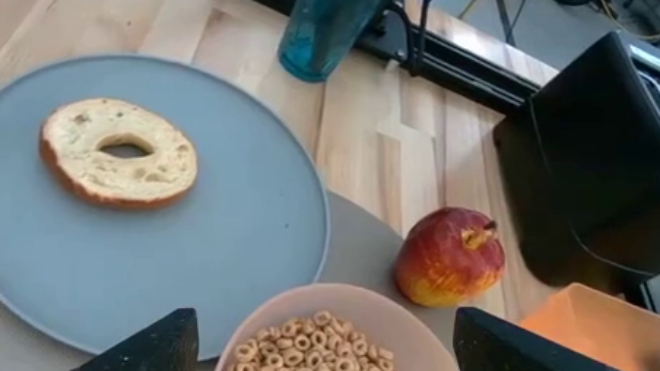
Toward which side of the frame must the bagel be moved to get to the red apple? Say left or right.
Right
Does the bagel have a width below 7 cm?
No
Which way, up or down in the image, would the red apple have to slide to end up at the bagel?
Up
